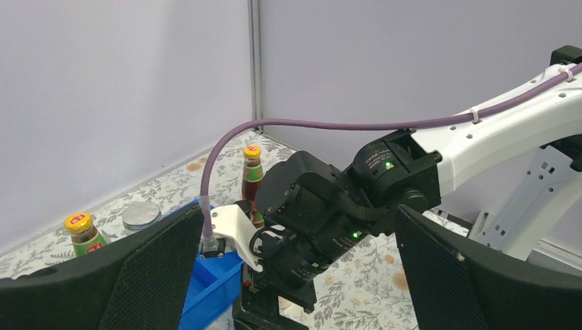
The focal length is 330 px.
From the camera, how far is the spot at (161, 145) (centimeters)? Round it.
Roughly 88 cm.

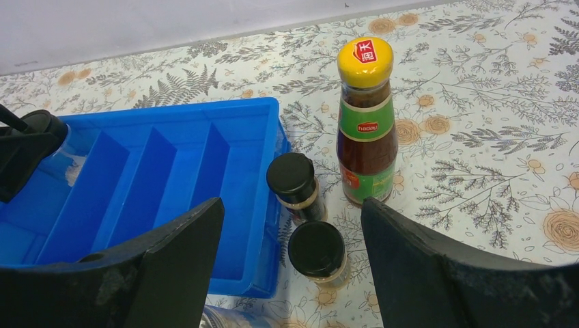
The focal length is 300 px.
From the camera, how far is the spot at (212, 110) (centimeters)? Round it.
Roughly 34 cm.

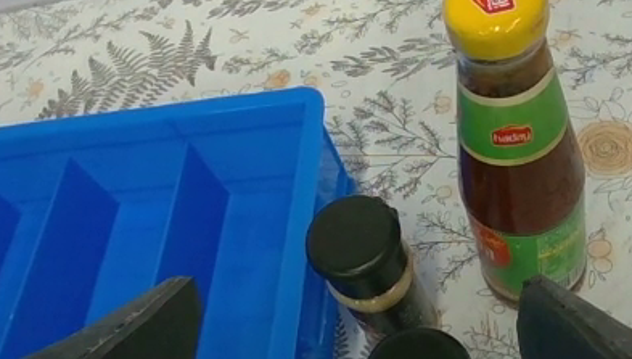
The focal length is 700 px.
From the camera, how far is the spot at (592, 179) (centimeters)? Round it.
Roughly 38 cm.

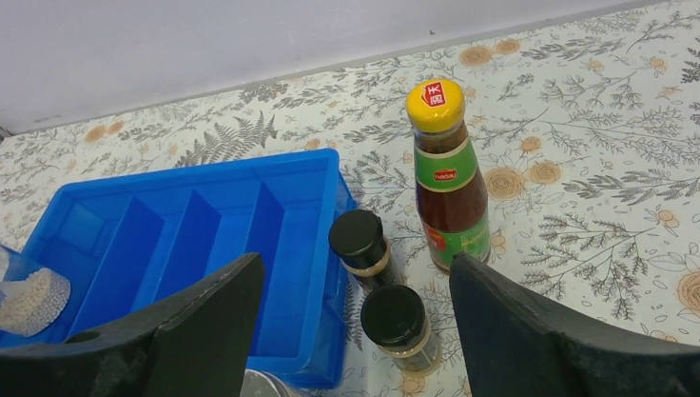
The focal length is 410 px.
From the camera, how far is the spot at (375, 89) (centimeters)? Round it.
Roughly 55 cm.

